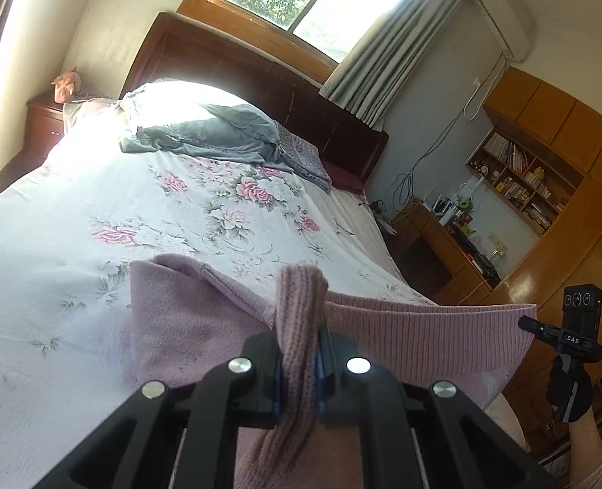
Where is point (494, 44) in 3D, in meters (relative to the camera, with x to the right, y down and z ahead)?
(1.760, -1.809, 1.575)

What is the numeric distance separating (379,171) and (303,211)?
1388 mm

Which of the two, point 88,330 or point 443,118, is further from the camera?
point 443,118

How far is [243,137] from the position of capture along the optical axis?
1185 millimetres

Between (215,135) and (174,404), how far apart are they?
1177mm

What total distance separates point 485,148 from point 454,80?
899 mm

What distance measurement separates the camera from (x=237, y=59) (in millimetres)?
1349

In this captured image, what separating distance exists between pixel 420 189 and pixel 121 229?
2577mm

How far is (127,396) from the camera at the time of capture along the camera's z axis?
21.5 centimetres

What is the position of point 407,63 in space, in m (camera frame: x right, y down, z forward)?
(0.732, -1.249, 1.536)

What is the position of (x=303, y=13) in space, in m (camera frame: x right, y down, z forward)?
(0.022, -1.492, 1.354)

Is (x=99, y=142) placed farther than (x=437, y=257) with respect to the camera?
No

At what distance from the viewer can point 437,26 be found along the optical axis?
1.376 m

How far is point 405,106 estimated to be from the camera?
6.209 feet

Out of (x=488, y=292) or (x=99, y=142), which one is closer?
(x=99, y=142)

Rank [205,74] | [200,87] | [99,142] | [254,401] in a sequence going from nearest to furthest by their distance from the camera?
[254,401], [99,142], [200,87], [205,74]

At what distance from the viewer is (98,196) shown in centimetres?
53.4

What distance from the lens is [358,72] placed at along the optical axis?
1530 millimetres

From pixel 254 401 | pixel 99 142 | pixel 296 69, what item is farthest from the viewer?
pixel 296 69

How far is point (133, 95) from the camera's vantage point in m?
0.916

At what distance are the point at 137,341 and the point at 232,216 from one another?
2.131 ft

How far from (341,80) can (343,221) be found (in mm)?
937

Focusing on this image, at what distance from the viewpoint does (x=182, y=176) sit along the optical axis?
2.871 feet
